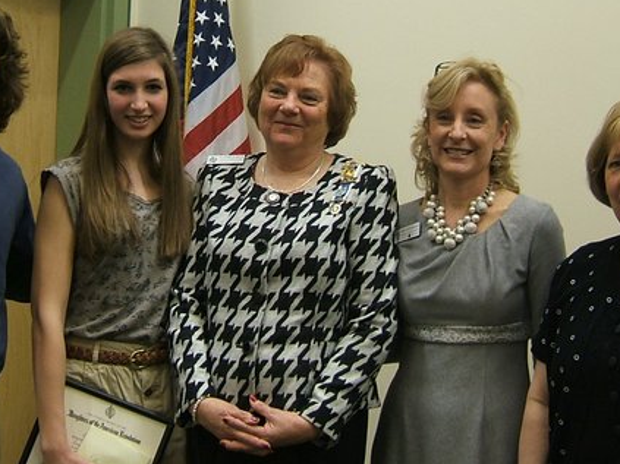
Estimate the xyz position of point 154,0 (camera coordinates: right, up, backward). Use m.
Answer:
(-0.61, 0.90, -3.91)

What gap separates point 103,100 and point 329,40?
1212mm

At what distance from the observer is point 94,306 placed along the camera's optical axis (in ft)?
6.88

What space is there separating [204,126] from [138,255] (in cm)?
129

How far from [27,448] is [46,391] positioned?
0.55ft

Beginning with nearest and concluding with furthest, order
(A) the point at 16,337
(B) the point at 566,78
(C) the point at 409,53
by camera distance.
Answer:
1. (B) the point at 566,78
2. (C) the point at 409,53
3. (A) the point at 16,337

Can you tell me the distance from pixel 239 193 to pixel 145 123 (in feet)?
0.82

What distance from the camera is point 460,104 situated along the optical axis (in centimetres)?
202

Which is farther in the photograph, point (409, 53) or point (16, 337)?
point (16, 337)

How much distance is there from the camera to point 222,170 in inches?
86.5

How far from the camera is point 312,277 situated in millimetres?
1981

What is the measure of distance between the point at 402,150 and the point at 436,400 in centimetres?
111

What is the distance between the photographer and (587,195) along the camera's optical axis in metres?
2.40

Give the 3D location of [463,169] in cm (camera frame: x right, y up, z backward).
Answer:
(31, 13, -201)

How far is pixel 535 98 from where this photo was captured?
2520mm

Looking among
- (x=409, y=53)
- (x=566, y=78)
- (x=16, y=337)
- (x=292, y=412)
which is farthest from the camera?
(x=16, y=337)

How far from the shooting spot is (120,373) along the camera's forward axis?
6.87ft

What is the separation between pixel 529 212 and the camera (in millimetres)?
2005

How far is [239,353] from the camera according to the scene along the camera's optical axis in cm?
200

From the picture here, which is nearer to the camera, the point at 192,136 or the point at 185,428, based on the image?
the point at 185,428

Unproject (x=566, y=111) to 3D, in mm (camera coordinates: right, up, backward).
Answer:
(621, 291, -2449)

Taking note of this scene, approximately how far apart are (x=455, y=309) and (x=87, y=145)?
84 centimetres
